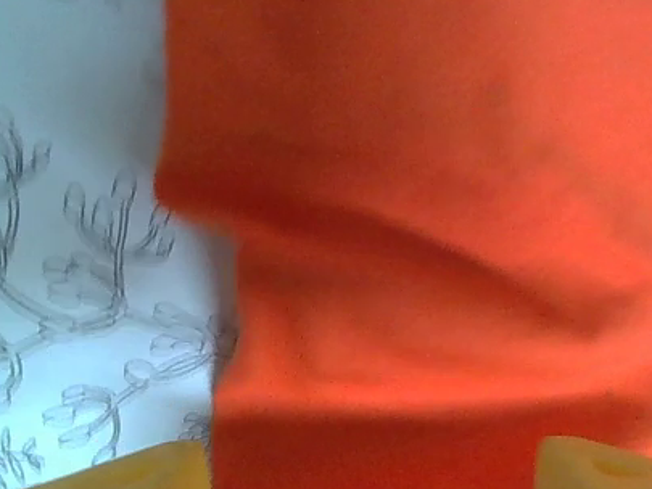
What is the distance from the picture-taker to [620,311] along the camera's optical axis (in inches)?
6.40

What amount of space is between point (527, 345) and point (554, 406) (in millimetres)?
22

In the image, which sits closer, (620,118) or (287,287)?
(287,287)

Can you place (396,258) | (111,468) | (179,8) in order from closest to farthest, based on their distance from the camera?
1. (111,468)
2. (179,8)
3. (396,258)

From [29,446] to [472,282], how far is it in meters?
0.100

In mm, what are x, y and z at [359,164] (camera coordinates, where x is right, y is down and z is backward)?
(7, -17, -136)

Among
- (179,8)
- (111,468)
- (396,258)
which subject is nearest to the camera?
(111,468)

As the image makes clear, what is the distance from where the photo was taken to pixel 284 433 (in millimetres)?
141

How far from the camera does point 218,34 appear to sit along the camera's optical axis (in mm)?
123

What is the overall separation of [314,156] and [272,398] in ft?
0.175

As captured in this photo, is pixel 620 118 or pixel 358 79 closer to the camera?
pixel 358 79

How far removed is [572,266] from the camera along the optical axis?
0.157 meters

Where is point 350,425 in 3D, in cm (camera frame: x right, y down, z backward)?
(0.6, 4.2, -14.5)

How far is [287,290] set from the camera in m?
0.135

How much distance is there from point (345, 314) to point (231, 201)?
1.38 inches

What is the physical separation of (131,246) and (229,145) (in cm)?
2.8

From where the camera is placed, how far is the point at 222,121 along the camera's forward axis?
4.94 inches

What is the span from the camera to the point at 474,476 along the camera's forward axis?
5.88 inches

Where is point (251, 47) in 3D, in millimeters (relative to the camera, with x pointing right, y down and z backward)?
(-15, -39, -125)

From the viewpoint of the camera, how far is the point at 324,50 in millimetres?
129

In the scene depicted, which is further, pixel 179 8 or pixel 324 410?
pixel 324 410

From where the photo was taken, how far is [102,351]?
12.7cm

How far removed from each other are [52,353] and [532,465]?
0.113 meters
